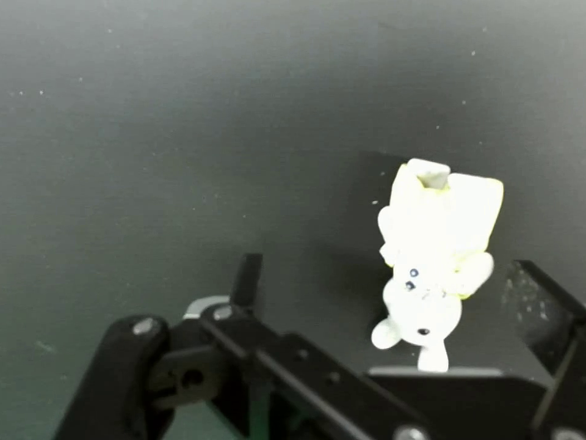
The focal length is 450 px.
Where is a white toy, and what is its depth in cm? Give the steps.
Location: (439, 216)
Endpoints: (385, 260), (490, 274)
Size in the image = √((490 − 385)² + (274 − 260)²) = 106 px
Physical size ≈ 4.3 cm
Depth = focal length × physical size ÷ size in the image = 450 × 4.3 ÷ 106 = 18.3 cm
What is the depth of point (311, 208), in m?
0.198
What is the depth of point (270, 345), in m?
0.095
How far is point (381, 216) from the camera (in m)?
0.191
